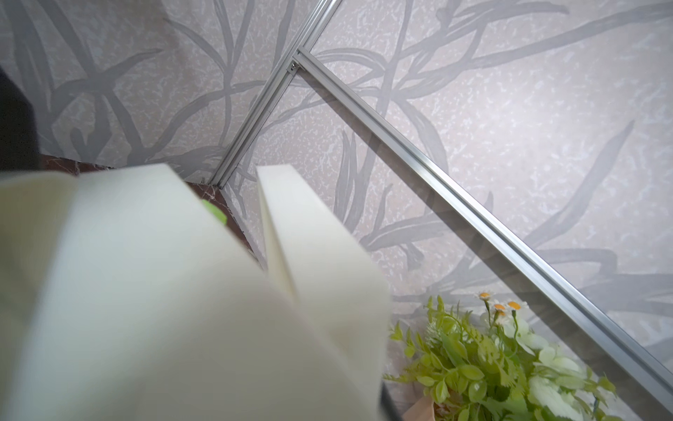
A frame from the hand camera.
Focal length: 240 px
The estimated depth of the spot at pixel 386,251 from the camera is 459 millimeters.
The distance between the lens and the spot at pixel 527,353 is 248 millimeters.
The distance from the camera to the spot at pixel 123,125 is 479 millimeters.
